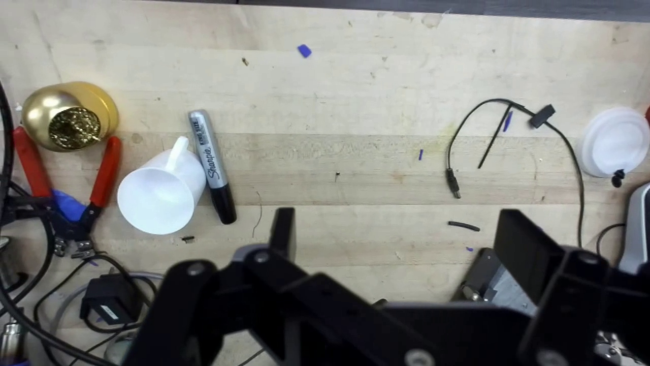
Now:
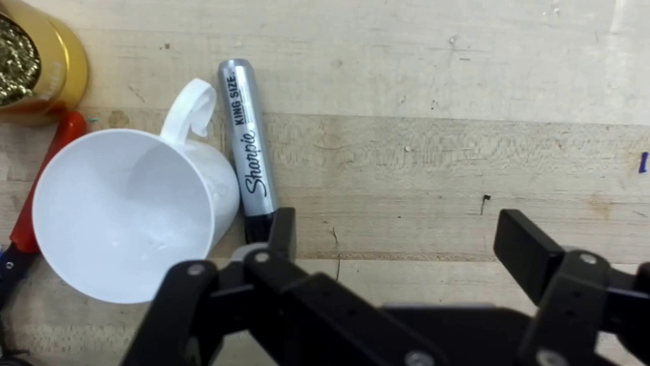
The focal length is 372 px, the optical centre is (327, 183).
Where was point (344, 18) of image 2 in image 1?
[255, 81]
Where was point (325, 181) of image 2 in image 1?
[251, 167]
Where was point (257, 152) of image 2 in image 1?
[212, 158]
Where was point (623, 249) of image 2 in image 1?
[409, 197]
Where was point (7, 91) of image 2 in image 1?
[87, 139]
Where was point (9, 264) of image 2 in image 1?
[91, 211]
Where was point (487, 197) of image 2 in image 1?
[338, 173]
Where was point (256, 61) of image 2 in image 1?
[208, 106]
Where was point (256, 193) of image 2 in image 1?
[214, 178]
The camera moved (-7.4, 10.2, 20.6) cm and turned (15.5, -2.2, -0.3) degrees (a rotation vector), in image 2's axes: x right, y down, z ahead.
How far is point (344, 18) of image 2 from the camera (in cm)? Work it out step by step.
Same point in image 1: (255, 81)
Lens distortion: small
Without the rotation = (255, 81) rotated by (-15.5, 2.2, 0.3) degrees = (272, 184)
Shift in y = 184 − 18 = 166 px
Pixels from centre = 184 − 183 = 1 px
Depth = (focal length × move down − pixels from centre × move ahead) / shift = (372 × 10.2 − 1 × 20.6) / 166 = (3794.4 − 20.6) / 166 = 3773.8 / 166 = 22.7 cm
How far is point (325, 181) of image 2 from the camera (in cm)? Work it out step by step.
Same point in image 1: (251, 167)
Lens distortion: small
Without the rotation = (251, 167) rotated by (-15.5, 2.2, 0.3) degrees = (264, 269)
Shift in y = 269 − 181 = 88 px
Pixels from centre = 269 − 183 = 86 px
Depth = (focal length × move down − pixels from centre × move ahead) / shift = (372 × 10.2 − 86 × 20.6) / 88 = (3794.4 − 1771.6) / 88 = 2022.8 / 88 = 23.0 cm
